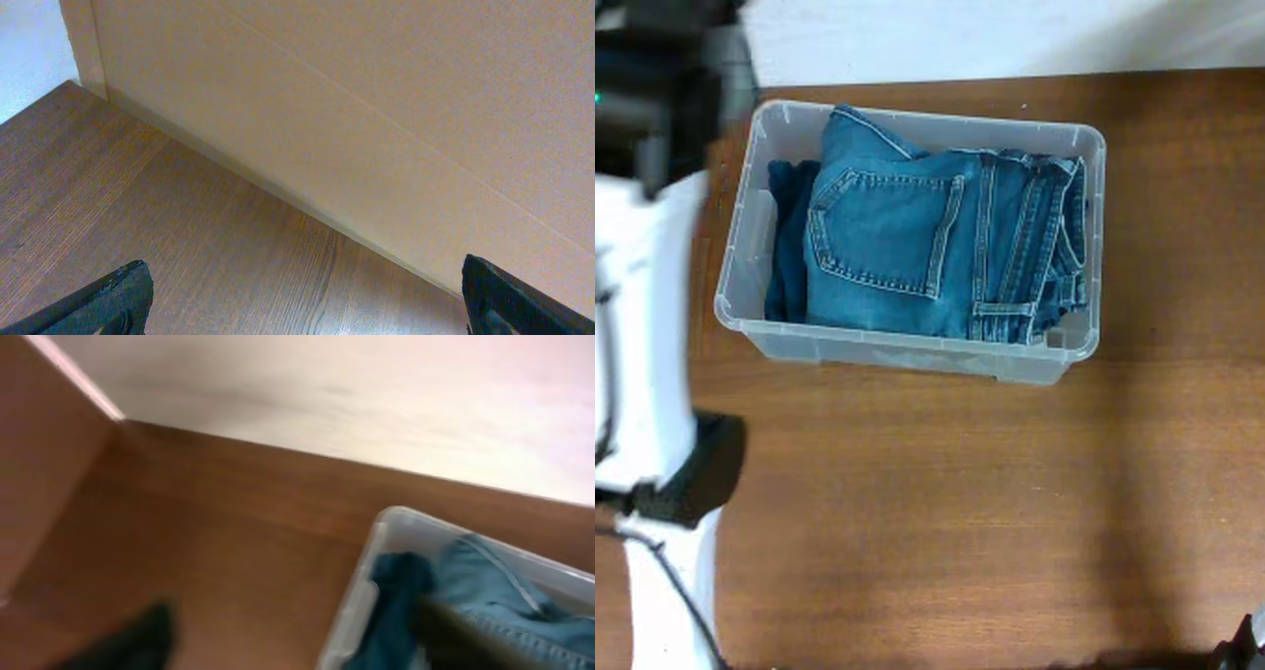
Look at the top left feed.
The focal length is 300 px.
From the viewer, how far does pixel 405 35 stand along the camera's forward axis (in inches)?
9.56

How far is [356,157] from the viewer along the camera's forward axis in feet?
1.156

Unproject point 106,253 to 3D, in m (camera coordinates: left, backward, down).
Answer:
(0.195, -0.310, 0.089)

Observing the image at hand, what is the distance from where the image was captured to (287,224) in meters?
0.403

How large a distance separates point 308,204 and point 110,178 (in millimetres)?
258

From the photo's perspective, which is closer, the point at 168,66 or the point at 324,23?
the point at 324,23

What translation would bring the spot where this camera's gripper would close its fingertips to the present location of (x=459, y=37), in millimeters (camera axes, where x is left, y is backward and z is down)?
(-126, -134, -133)

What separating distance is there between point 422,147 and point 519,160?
84mm

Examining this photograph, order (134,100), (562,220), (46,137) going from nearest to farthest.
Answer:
(562,220)
(46,137)
(134,100)

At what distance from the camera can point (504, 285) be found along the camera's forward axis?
0.231 ft

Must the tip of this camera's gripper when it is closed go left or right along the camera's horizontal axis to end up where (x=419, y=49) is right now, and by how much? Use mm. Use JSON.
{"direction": "right", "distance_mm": 102}

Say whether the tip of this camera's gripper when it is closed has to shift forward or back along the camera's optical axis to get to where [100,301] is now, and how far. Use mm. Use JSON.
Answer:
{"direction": "back", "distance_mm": 27}

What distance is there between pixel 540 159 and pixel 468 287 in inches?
10.00

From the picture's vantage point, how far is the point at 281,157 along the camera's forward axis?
1.321 feet

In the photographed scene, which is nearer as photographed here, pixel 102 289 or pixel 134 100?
pixel 102 289

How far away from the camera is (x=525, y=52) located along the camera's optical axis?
0.716 ft

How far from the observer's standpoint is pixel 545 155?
0.264 metres

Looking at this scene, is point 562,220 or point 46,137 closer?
point 562,220

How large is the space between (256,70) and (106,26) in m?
0.207

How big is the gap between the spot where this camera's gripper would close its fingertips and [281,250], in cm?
29.5

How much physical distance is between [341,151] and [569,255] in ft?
0.897

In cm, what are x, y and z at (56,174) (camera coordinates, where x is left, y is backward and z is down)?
(26.3, -32.9, 0.9)

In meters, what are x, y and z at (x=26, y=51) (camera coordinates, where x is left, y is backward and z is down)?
(0.288, -0.320, -0.123)

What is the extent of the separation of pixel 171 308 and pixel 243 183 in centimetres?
16.9

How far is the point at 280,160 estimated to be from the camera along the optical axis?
405 millimetres

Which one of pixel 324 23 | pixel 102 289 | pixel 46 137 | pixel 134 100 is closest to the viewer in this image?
pixel 102 289

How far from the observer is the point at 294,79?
312 millimetres
